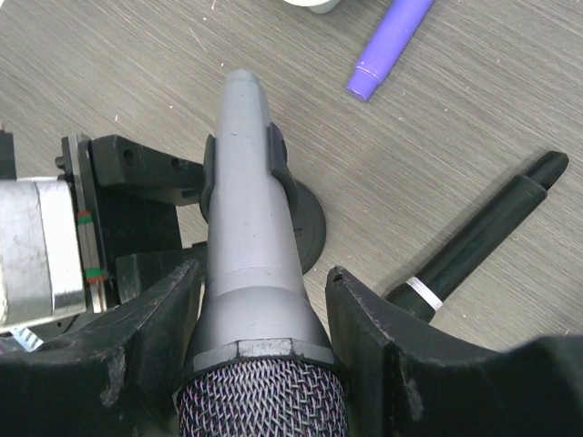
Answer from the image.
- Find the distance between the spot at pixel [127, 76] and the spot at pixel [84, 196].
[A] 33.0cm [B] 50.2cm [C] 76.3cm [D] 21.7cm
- A
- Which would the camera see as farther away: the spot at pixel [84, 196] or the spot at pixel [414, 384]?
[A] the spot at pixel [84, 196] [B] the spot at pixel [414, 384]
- A
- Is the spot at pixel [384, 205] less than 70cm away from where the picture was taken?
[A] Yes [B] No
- A
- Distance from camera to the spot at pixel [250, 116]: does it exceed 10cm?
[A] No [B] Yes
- B
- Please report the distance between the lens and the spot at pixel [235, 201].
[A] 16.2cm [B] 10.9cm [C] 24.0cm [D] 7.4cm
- A
